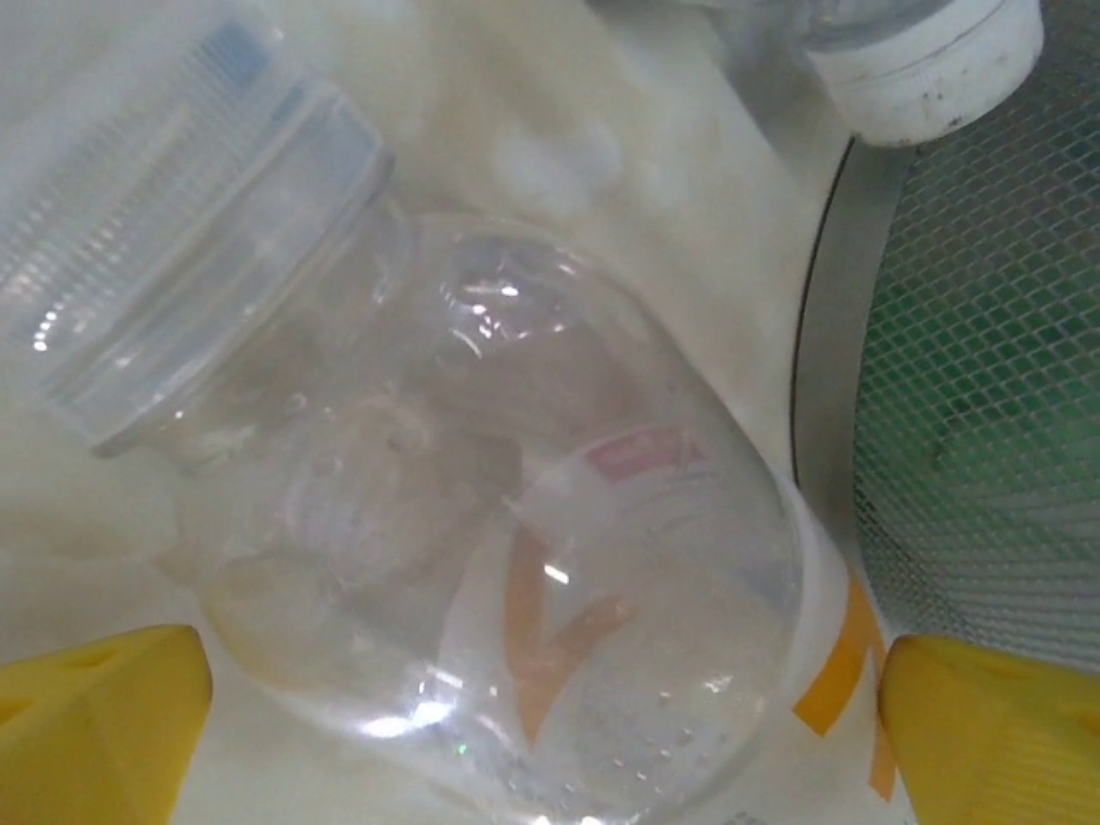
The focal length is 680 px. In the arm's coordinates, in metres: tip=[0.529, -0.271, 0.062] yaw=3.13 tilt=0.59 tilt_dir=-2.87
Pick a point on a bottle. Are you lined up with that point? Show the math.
Bottle: at (506, 557)
Going straight down, the gripper lands at: (465, 585)
Offset right in the image ≈ 0.007 m
Offset up in the image ≈ 0.003 m
Image right, in the arm's axes = (cos(yaw), sin(yaw)) = (cos(3.13), sin(3.13)) = (-1.000, 0.012)
Image up, in the arm's axes = (-sin(yaw), cos(yaw)) = (-0.012, -1.000)
Move = offset right × image right + offset up × image up = 0.007 × (-1.000, 0.012) + 0.003 × (-0.012, -1.000) = (-0.007, -0.003) m
New position = tip + move = (0.529, -0.271) + (-0.007, -0.003) = (0.522, -0.274) m
Distance to move = √((-0.007)² + (-0.003)²) = 0.008 m
Lined up (within 0.02 m)? 0.008 < 0.02, so yes
